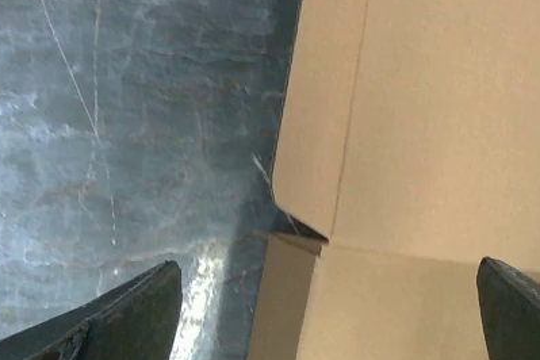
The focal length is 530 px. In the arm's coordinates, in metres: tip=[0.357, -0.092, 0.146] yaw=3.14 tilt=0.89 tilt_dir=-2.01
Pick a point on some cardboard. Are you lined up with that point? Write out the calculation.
Cardboard: at (523, 73)
Where the gripper would land if it went straight down: (206, 218)
Error right in the image ~ 0.160 m
Error up in the image ~ 0.074 m
Image right, in the arm's axes = (cos(yaw), sin(yaw)) = (cos(3.14), sin(3.14)) = (-1.000, 0.002)
Image up, in the arm's axes = (-sin(yaw), cos(yaw)) = (-0.002, -1.000)
Move = error right * image right + error up * image up = 0.160 * (-1.000, 0.002) + 0.074 * (-0.002, -1.000) = (-0.160, -0.074) m
New position = tip + move = (0.357, -0.092) + (-0.160, -0.074) = (0.197, -0.166) m
Distance to move = sqrt((-0.160)**2 + (-0.074)**2) = 0.176 m
Lined up (within 0.02 m)? 0.176 >= 0.02, so no
